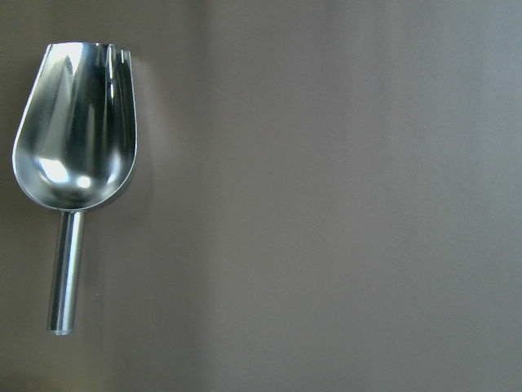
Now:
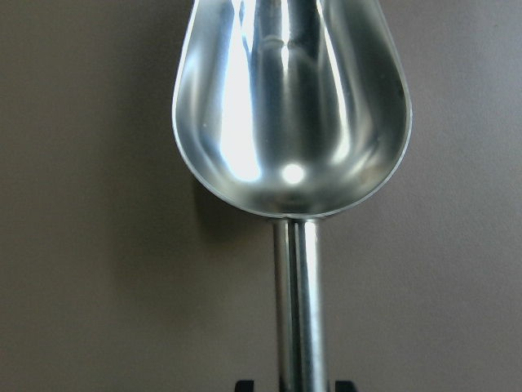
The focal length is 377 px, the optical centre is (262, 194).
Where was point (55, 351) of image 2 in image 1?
out of view
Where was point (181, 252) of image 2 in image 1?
[36, 216]
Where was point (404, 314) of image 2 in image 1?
[156, 262]
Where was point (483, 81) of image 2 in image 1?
[218, 132]
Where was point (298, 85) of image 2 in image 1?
[91, 132]
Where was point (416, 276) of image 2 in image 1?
[165, 242]
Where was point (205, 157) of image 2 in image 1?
[33, 170]
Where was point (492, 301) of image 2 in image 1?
[206, 260]
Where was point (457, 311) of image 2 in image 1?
[185, 263]
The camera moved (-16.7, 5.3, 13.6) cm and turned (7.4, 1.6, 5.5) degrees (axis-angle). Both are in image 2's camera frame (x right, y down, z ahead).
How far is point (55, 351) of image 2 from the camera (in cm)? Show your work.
Match in image 1: out of view, so can't triangulate
Depth by eye ≈ 18.6 cm
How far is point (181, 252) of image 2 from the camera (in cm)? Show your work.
Match in image 1: (36, 216)
Lens distortion: small
With the camera's turn undone = (36, 216) rotated by (-7.4, -1.6, -5.5) degrees = (22, 289)
Disparity in x = 22 - 181 = -159 px
Pixels from centre = 22 - 262 = -240 px
Depth = (focal length * move right - pixels from centre * move ahead) / disparity = (377 * (-16.7) - (-240) * 13.6) / (-159) = (-6295.9 - (-3264)) / (-159) = -3031.9 / (-159) = 19.1 cm
